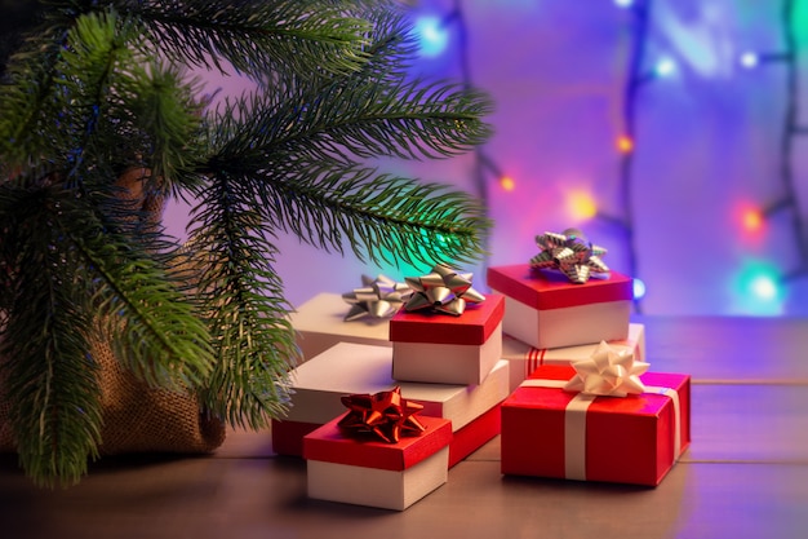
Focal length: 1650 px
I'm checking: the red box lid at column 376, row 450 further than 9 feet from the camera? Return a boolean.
False
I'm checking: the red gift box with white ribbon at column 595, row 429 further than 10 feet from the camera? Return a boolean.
False
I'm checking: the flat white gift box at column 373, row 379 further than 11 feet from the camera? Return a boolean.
False
